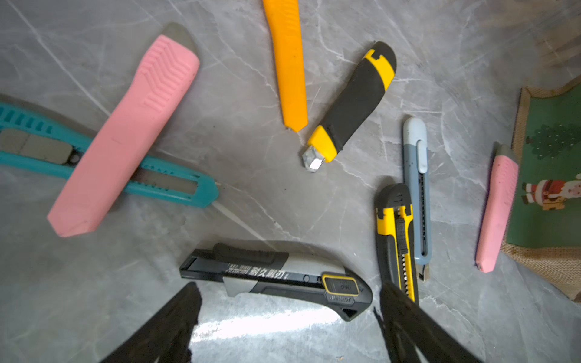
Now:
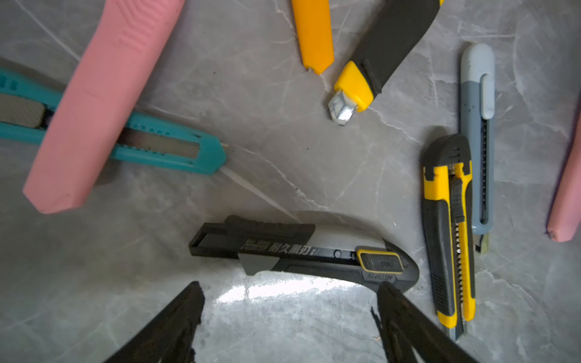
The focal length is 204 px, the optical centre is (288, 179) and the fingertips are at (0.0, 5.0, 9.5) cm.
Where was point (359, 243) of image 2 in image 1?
[324, 269]
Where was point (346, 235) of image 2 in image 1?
[314, 262]
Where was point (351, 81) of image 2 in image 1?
[320, 140]
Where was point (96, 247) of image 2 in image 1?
[94, 268]
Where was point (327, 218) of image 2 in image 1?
[299, 247]
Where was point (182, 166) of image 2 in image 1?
[181, 200]
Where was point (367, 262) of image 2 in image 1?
[329, 285]
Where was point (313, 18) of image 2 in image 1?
[293, 93]
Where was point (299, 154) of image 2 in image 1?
[278, 193]
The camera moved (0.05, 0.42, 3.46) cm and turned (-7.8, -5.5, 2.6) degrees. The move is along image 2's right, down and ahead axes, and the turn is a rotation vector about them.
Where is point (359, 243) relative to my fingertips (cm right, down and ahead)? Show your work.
In image 1: (324, 269)
Lens distortion: small
Without the rotation = (324, 269) rotated by (7.8, 5.5, -2.6) degrees = (346, 237)
Parallax in x = 346 - 359 = -13 px
Pixels from centre = 346 - 288 = 58 px
Depth = (focal length * move right - pixels from centre * move ahead) / parallax = (204 * 0.05 - 58 * 3.46) / (-13) = (10.2 - 200.68) / (-13) = -190.48 / (-13) = 14.7 cm
Right of the camera ≈ 5.1 cm
Down from the camera ≈ 4.3 cm
From the fingertips = (right, down, depth) - fingertips = (5.1, 4.3, 14.7) - (0.0, 5.0, 9.5) = (5.1, -0.7, 5.2) cm
Between the fingers? no
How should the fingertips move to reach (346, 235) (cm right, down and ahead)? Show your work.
In image 1: (314, 262)
Lens distortion: small, but non-square pixels can throw off triangulation
Depth by eye ≈ 13.8 cm
Right of the camera ≈ 3.9 cm
Down from the camera ≈ 3.6 cm
From the fingertips = (right, down, depth) - fingertips = (3.9, 3.6, 13.8) - (0.0, 5.0, 9.5) = (3.9, -1.4, 4.3) cm
Between the fingers? no
